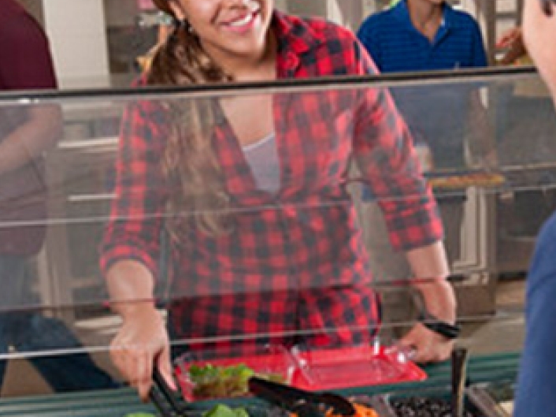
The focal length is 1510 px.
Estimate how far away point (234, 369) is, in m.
2.348
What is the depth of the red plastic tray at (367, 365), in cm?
238.4
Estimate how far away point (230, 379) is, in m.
2.334
